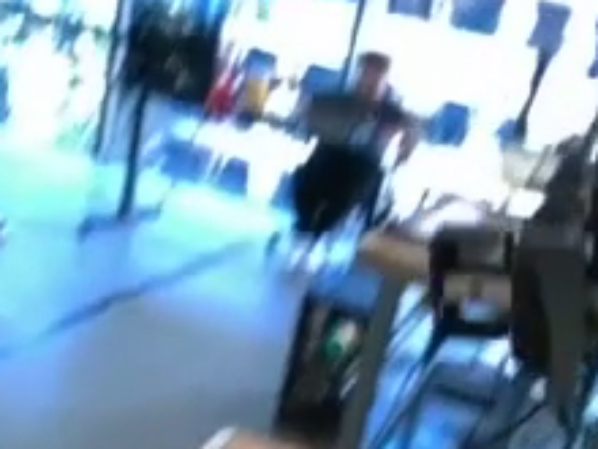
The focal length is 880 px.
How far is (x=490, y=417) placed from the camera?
2886 millimetres

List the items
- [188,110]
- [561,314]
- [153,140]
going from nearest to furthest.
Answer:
[561,314] → [188,110] → [153,140]

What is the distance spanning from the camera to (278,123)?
14.283 ft

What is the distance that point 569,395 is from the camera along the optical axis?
31.1cm

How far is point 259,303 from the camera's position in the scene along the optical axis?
3983 millimetres

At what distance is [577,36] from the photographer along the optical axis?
14.547 ft

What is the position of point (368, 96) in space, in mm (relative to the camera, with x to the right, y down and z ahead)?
(338, -593, 4266)

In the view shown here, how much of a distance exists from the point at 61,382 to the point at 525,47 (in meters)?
2.871

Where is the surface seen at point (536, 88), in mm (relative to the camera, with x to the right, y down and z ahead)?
(1213, -681, 4504)

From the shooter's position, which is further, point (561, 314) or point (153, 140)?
point (153, 140)

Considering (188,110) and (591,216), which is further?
(188,110)

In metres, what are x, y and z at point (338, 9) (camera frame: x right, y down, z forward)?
(0.211, -1.065, 4.596)

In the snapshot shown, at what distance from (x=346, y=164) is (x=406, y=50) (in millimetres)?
781

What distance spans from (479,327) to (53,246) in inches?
156.11

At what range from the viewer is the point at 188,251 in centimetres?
454.8

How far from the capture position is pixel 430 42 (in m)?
4.558

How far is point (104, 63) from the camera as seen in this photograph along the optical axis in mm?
4766

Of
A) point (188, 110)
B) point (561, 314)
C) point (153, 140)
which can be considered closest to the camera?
point (561, 314)

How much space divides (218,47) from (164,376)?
6.403 feet

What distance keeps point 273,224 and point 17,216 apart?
128.6cm

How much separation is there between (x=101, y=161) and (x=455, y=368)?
2604 mm

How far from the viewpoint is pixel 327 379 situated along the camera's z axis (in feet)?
8.841
